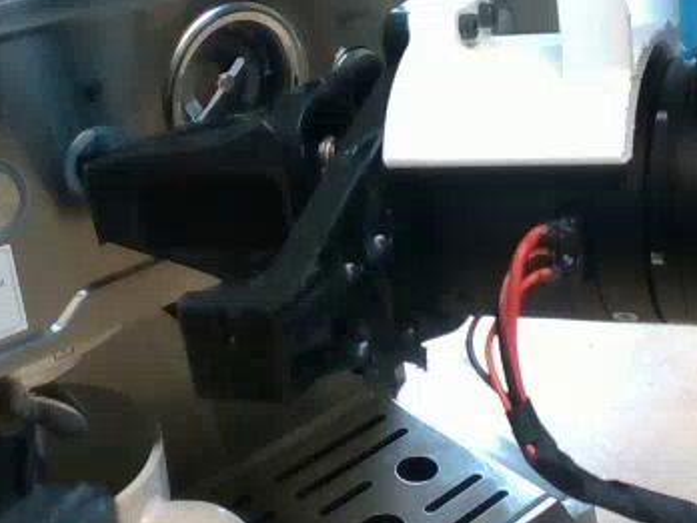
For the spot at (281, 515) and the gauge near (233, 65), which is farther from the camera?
The spot at (281, 515)
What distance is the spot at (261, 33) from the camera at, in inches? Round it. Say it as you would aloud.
Thirteen inches
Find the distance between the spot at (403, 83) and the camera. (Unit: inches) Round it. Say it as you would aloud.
Ten inches
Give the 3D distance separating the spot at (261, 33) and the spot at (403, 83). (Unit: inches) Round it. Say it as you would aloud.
Four inches
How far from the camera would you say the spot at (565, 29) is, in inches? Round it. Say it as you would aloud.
Nine inches
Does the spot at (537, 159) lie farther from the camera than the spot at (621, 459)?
No
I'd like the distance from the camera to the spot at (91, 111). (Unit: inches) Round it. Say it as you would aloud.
Twelve inches
